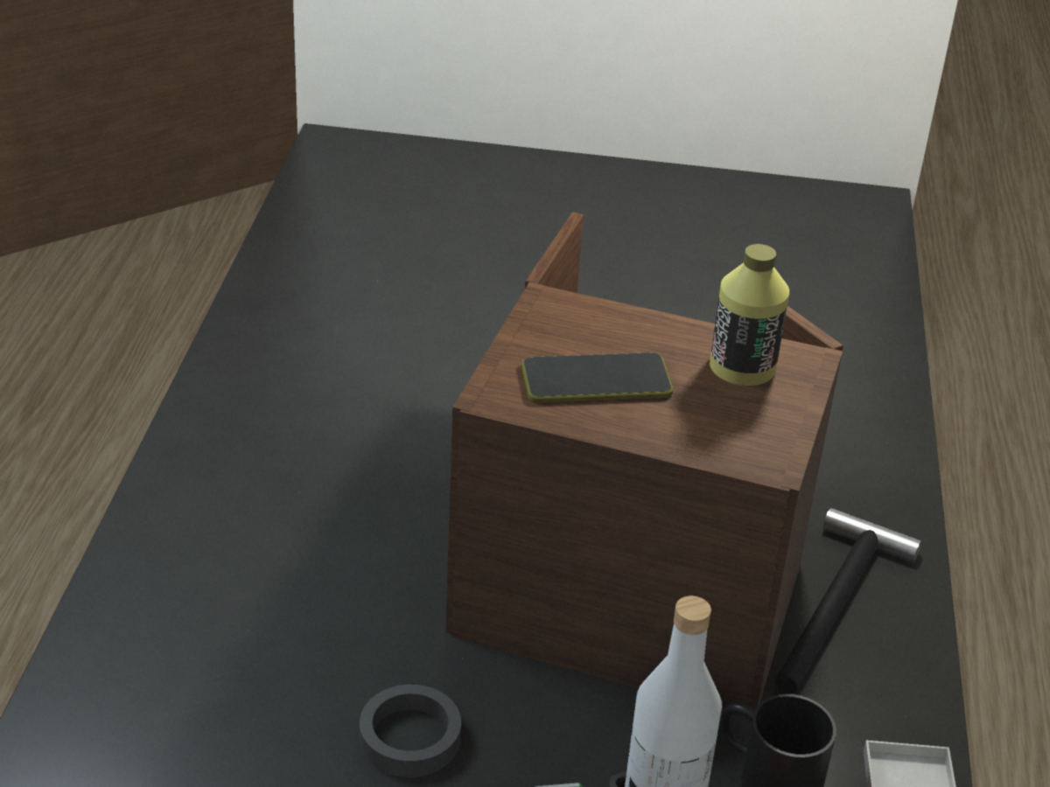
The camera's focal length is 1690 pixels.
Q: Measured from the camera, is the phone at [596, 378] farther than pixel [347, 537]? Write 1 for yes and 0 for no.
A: 0
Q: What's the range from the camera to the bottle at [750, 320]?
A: Approximately 165 centimetres.
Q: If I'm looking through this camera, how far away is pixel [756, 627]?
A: 167 centimetres, roughly.
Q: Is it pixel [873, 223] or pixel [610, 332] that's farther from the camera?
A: That would be pixel [873, 223].
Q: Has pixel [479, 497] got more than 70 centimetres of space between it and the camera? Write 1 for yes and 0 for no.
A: 1
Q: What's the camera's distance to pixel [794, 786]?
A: About 162 centimetres from the camera.
